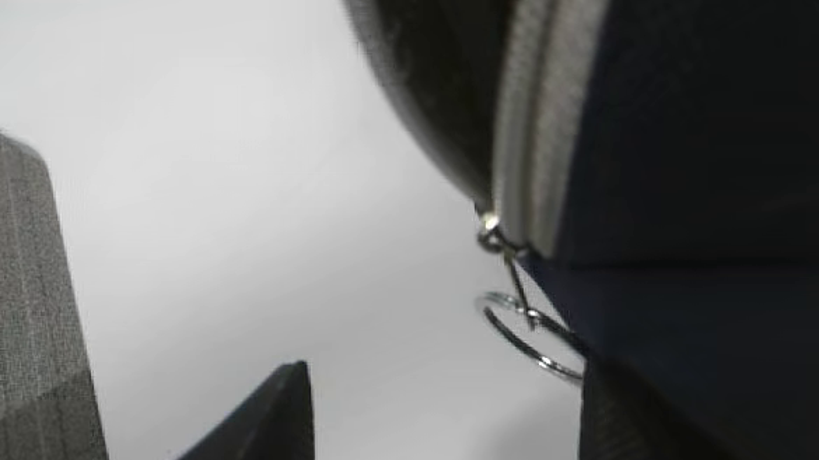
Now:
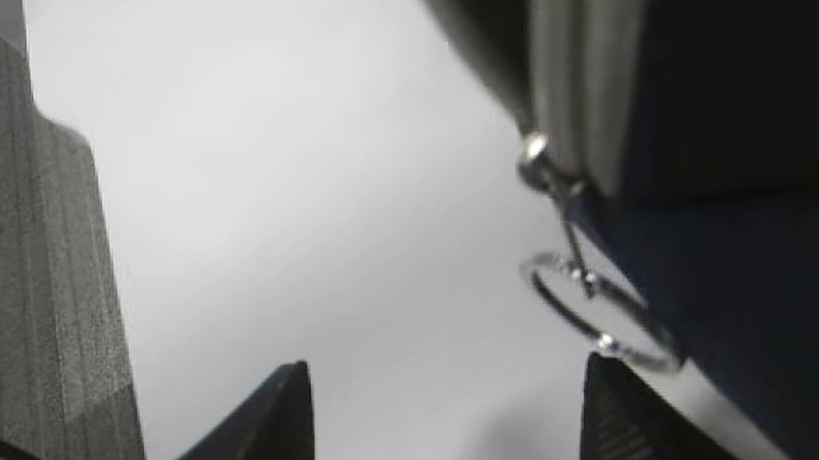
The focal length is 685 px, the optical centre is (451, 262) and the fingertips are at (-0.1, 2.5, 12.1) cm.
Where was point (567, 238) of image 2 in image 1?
[514, 284]
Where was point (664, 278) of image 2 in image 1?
[596, 318]
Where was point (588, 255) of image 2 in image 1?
[530, 297]
